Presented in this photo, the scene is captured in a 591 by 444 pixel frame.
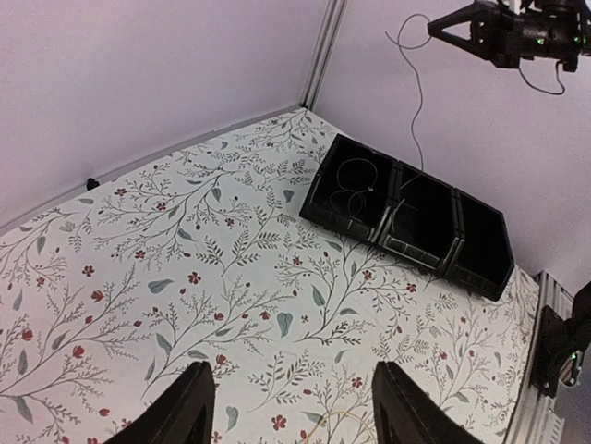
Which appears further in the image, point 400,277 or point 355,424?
point 400,277

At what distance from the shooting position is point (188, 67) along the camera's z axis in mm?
472

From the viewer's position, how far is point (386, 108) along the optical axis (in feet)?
2.229

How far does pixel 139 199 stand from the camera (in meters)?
0.440

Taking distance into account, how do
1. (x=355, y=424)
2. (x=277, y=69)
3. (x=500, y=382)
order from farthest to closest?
1. (x=277, y=69)
2. (x=500, y=382)
3. (x=355, y=424)

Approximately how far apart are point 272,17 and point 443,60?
35.6 centimetres

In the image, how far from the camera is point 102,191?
430mm

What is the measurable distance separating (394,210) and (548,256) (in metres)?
0.461

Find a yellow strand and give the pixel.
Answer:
[335,413]

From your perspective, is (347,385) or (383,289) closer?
(347,385)

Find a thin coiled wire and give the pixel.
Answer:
(351, 185)

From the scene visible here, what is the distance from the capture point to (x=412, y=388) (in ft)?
0.236

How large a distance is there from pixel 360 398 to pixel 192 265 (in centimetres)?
26.4

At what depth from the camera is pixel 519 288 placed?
0.506 meters

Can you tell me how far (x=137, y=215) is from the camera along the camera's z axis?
1.373 ft

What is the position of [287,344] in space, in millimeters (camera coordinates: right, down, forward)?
(-6, 148, 350)

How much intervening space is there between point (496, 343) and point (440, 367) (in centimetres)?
13.6

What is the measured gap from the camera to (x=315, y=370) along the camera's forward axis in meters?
0.334

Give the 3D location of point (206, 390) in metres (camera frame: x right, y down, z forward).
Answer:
(-0.027, 0.055, 0.087)
